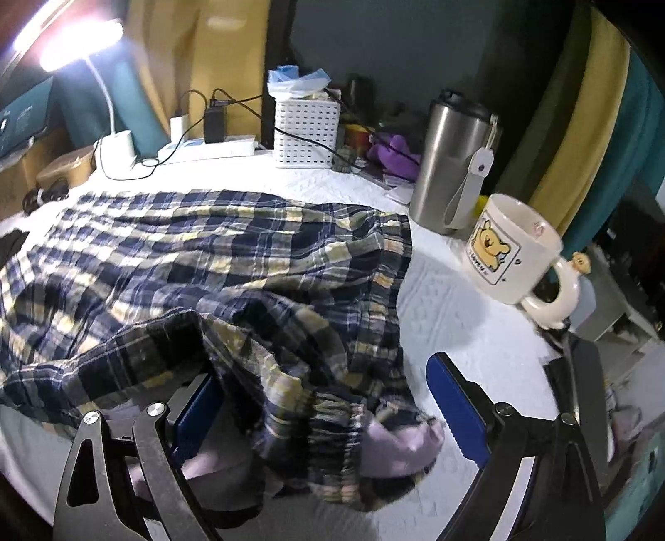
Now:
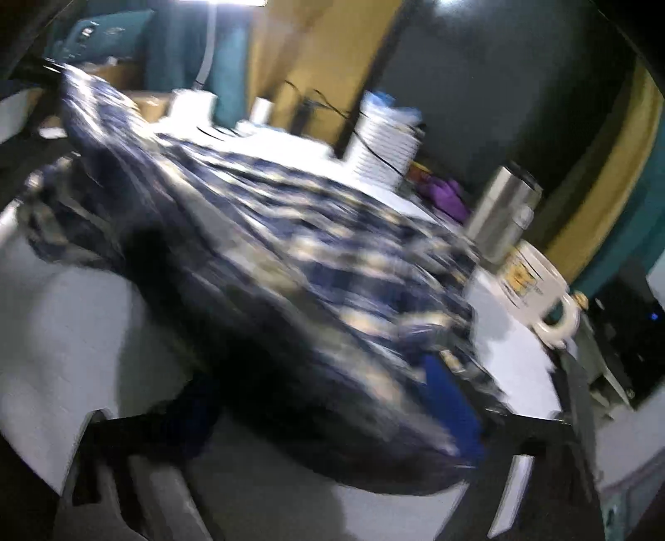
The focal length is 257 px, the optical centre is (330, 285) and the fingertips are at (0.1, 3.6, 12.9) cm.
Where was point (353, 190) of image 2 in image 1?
[250, 195]
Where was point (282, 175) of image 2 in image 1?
[179, 206]
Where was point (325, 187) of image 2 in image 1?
[220, 204]
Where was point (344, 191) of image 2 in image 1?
[238, 201]
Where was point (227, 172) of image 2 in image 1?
[129, 223]
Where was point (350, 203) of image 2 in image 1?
[247, 214]
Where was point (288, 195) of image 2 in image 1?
[179, 230]
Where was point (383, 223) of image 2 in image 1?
[284, 226]
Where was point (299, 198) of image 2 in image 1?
[188, 231]
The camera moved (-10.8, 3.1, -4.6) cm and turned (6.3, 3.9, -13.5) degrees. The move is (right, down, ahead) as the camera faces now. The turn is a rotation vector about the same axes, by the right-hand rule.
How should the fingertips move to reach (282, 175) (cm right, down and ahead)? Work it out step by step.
Match in image 1: (179, 206)
Lens distortion: too large to triangulate
Depth by eye ≈ 28.7 cm
Right of the camera ≈ -5.8 cm
Down from the camera ≈ -13.2 cm
Offset = (right, down, depth) - fingertips = (-5.8, -13.2, 28.7) - (0.1, 3.6, 12.9) = (-5.9, -16.8, 15.8) cm
Between the fingers? no
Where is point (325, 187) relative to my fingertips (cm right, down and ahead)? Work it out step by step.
Match in image 1: (220, 204)
Lens distortion: too large to triangulate
Depth by eye ≈ 29.0 cm
Right of the camera ≈ -0.6 cm
Down from the camera ≈ -11.6 cm
Offset = (right, down, depth) - fingertips = (-0.6, -11.6, 29.0) - (0.1, 3.6, 12.9) = (-0.7, -15.2, 16.1) cm
Between the fingers? no
